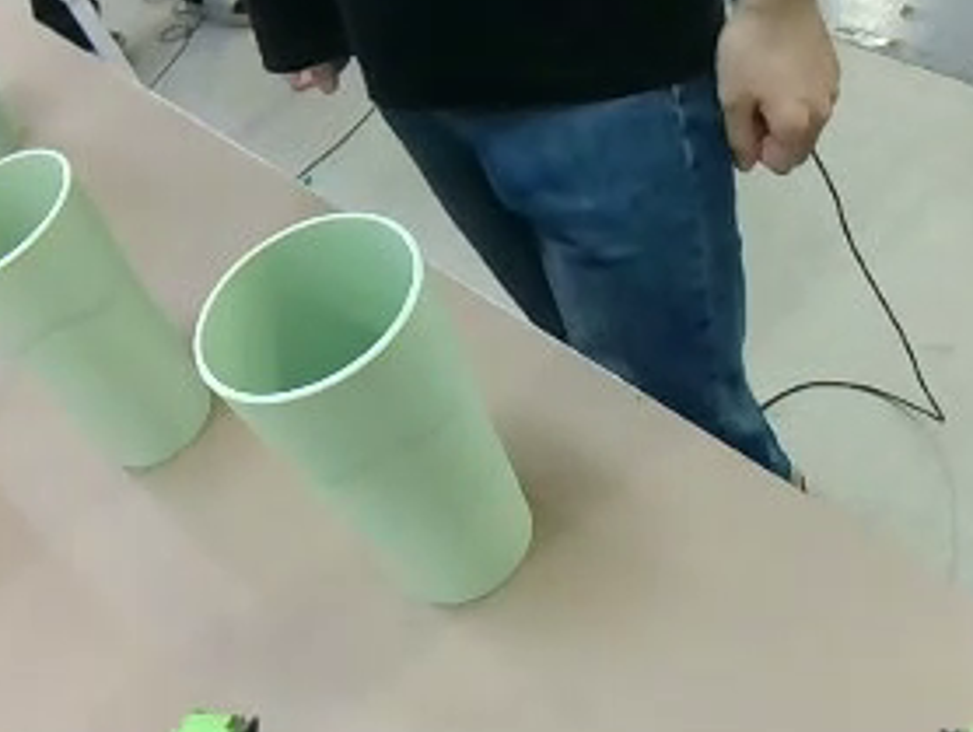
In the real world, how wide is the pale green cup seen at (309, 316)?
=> Approximately 3 inches.
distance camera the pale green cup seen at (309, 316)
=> Approximately 19 inches.
